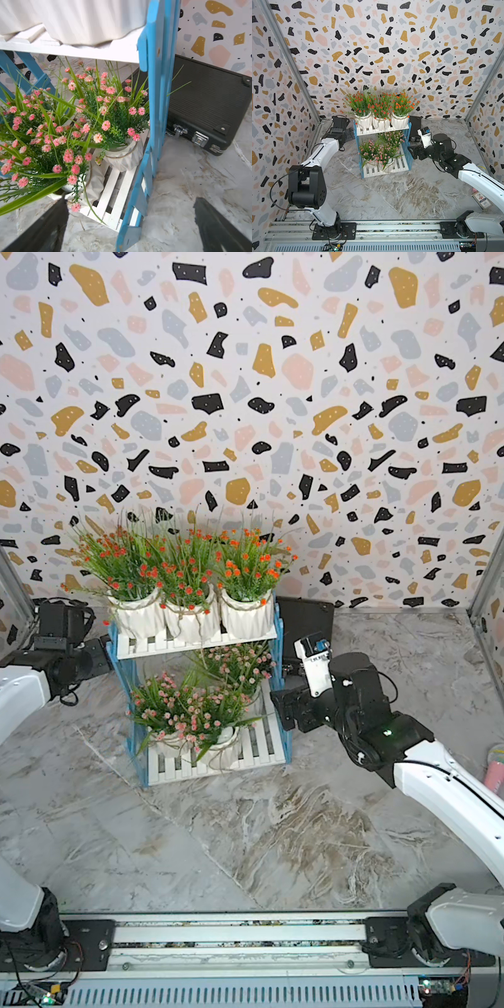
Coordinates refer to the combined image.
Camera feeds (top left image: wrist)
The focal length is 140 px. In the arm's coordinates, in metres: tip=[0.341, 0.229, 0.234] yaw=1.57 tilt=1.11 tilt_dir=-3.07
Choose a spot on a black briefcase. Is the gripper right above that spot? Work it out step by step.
Black briefcase: at (210, 104)
Going straight down, the gripper lands at: (149, 227)
Error right in the image ≈ 0.156 m
Error up in the image ≈ 0.211 m
Image right, in the arm's axes = (cos(yaw), sin(yaw)) = (cos(1.57), sin(1.57)) = (0.001, 1.000)
Image up, in the arm's axes = (-sin(yaw), cos(yaw)) = (-1.000, 0.001)
Move = error right × image right + error up × image up = 0.156 × (0.001, 1.000) + 0.211 × (-1.000, 0.001) = (-0.211, 0.156) m
New position = tip + move = (0.341, 0.229) + (-0.211, 0.156) = (0.130, 0.385) m
Distance to move = √((-0.211)² + 0.156²) = 0.262 m
Lined up (within 0.02 m)? 0.262 ≥ 0.02, so no
